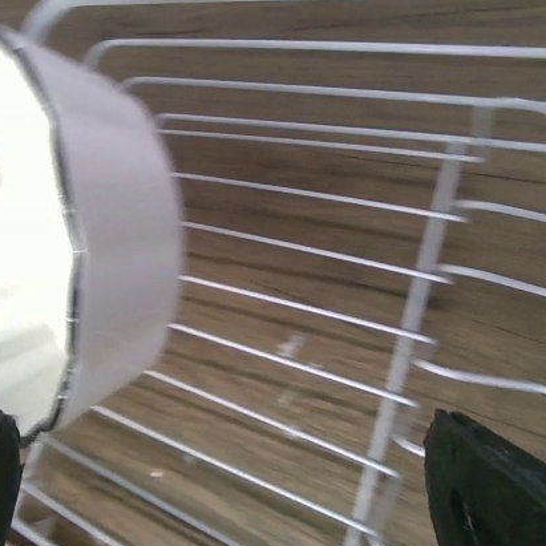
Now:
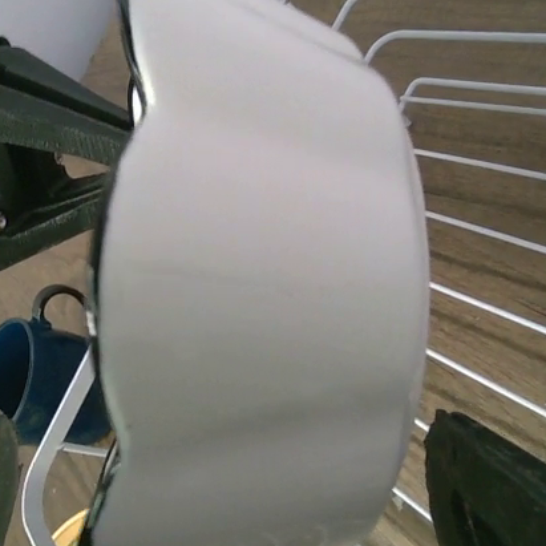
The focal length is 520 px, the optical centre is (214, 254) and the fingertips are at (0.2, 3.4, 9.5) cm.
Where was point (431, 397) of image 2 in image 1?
[203, 369]
